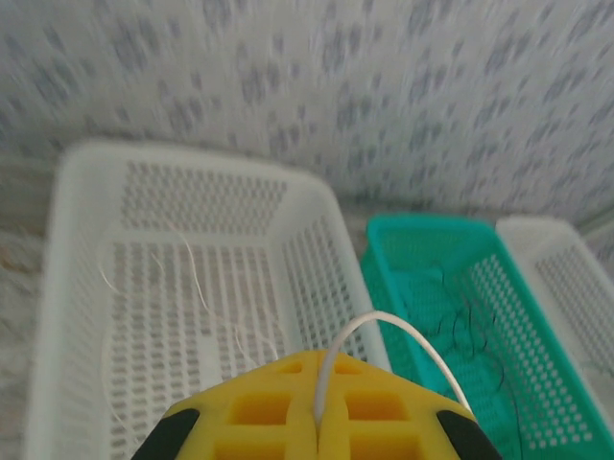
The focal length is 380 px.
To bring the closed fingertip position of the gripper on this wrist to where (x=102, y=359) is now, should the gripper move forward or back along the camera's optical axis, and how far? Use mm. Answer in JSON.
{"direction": "forward", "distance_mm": 224}

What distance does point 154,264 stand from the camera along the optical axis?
0.39m

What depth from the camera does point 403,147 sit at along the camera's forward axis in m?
0.50

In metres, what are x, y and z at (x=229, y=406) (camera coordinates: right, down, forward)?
(-0.014, 0.031, 0.066)

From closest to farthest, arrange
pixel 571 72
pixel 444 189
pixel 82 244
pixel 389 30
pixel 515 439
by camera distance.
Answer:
pixel 82 244, pixel 389 30, pixel 571 72, pixel 515 439, pixel 444 189

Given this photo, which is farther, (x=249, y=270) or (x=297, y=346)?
(x=249, y=270)

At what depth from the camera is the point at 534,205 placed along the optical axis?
0.72 m

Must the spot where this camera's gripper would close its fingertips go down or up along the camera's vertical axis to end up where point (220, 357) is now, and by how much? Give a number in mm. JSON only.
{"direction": "down", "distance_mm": 92}

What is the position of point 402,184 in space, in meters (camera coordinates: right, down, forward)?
(0.140, -0.071, 0.579)

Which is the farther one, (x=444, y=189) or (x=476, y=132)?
(x=444, y=189)

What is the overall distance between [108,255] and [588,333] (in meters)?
0.78

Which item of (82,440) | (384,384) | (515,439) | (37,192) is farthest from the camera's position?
(515,439)

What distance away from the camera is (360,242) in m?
0.57

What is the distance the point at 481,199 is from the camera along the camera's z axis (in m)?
0.66

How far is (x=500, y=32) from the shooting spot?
0.38 meters

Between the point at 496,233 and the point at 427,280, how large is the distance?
125 millimetres

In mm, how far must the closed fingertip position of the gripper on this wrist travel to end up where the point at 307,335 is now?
328

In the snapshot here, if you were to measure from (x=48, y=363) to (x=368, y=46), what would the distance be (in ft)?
1.20

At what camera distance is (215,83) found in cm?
37.0

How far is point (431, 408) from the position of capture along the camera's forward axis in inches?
2.51

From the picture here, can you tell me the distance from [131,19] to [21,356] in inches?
11.42

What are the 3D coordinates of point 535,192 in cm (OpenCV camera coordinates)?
(40.5, -6.9, 67.4)

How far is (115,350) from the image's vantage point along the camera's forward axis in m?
0.33

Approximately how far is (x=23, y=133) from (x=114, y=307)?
8.08 inches

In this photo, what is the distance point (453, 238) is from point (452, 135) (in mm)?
146

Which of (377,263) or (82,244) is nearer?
(82,244)

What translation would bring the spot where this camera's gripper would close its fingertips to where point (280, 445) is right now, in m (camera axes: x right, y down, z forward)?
(-0.006, -0.002, -0.036)
